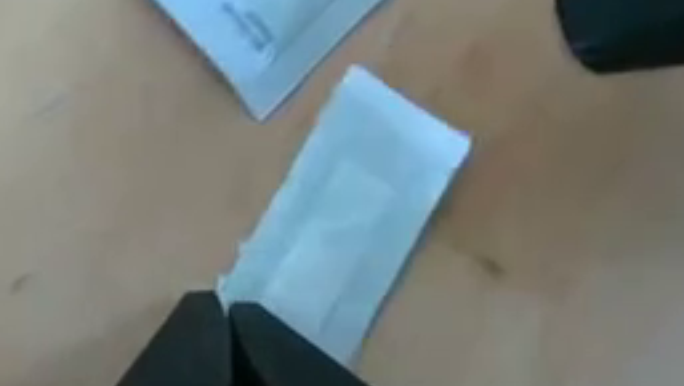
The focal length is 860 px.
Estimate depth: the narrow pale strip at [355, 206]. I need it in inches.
5.0 inches
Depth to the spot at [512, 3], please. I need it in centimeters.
15.2 centimeters
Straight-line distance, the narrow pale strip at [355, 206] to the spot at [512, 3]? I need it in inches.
1.9 inches
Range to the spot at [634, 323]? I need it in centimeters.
15.1 centimeters
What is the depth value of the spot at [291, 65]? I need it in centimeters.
12.6 centimeters
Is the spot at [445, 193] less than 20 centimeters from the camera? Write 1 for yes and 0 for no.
1
